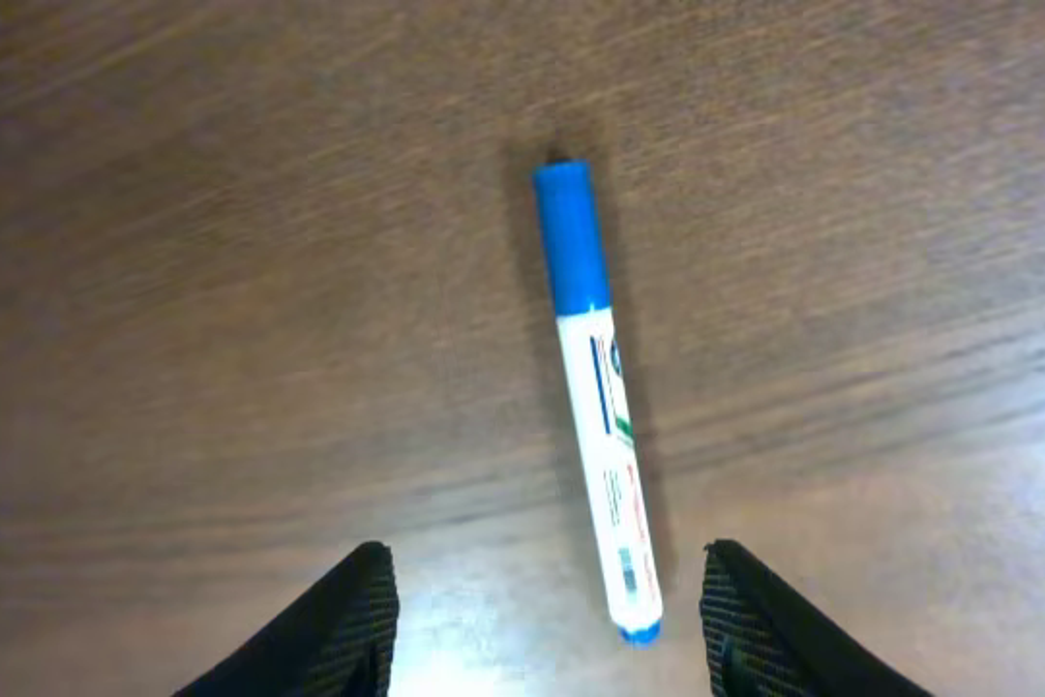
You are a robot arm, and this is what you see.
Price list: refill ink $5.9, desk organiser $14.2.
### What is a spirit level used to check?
It is used to check whether a surface is perfectly horizontal or vertical.

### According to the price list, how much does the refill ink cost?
$5.9

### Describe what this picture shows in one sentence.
A white marker with a blue cap lies on a brown wooden surface, with two dark ridged gripper fingers at the bottom edge of the view.

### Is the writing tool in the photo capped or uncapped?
It is capped.

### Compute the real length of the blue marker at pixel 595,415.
About 0.139 meters.

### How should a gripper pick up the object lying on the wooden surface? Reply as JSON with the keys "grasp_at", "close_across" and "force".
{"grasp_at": "middle of the barrel", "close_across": "the narrow width", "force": "gentle but firm"}

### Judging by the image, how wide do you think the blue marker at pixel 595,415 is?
Approximately 0.015 meters.

